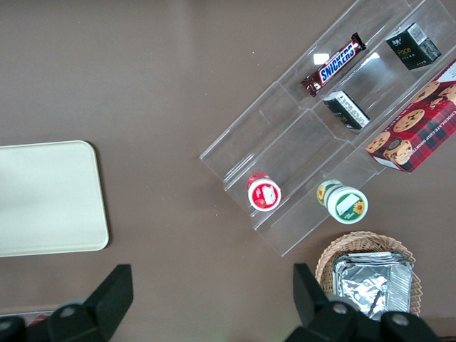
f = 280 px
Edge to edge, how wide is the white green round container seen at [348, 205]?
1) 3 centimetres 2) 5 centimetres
2)
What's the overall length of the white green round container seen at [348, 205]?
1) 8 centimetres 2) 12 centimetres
1)
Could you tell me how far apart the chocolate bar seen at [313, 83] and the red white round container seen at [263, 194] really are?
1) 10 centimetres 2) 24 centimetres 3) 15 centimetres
2)
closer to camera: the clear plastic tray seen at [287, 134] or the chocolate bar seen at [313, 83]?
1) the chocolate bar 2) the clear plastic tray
1)
